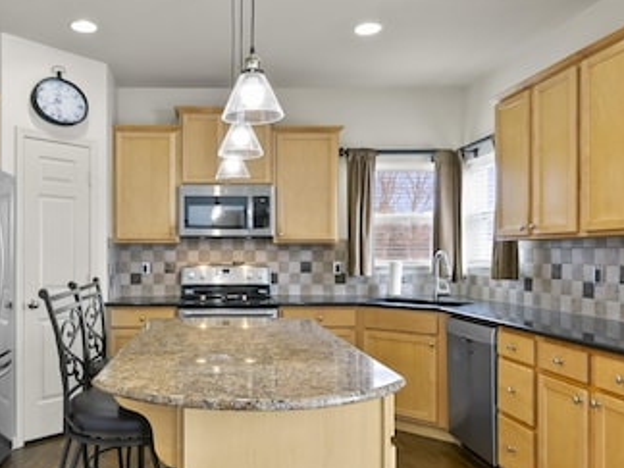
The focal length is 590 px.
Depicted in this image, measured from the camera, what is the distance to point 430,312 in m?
4.11

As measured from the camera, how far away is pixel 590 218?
3.00 metres

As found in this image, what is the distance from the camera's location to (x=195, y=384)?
1.49 metres

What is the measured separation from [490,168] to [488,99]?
541 mm

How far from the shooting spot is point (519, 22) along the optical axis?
391cm

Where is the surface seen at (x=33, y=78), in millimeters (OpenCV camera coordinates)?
(-1901, -1062, 3850)

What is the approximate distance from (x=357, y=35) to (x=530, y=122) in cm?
124

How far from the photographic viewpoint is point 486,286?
4.75 m

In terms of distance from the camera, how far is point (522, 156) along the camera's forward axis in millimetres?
3541

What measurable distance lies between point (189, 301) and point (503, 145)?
241 centimetres

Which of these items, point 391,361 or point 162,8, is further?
point 391,361

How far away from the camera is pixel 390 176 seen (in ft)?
17.0

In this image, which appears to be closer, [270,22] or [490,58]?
[270,22]

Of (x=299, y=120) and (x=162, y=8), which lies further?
(x=299, y=120)

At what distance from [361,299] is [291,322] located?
7.21 feet

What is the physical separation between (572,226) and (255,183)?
2358mm

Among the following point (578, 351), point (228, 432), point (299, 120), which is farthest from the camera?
point (299, 120)

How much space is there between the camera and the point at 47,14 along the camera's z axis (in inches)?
135

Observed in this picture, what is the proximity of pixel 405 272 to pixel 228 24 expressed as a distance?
2538 millimetres

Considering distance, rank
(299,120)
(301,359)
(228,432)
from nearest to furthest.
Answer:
(228,432) → (301,359) → (299,120)

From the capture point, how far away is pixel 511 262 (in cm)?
416

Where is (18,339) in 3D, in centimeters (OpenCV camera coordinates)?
(-194, 70, 361)

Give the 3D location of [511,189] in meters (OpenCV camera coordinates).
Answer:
(1.14, -0.25, 3.68)
